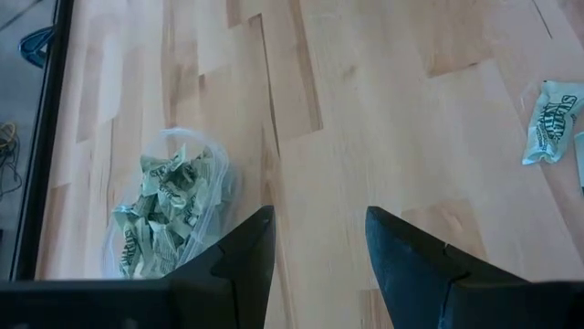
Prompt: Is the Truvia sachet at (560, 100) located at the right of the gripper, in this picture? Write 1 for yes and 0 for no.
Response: 1

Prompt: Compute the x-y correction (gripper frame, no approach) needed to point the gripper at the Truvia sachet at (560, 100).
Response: 151mm right / 33mm up

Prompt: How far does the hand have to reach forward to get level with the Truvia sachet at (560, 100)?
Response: 84mm

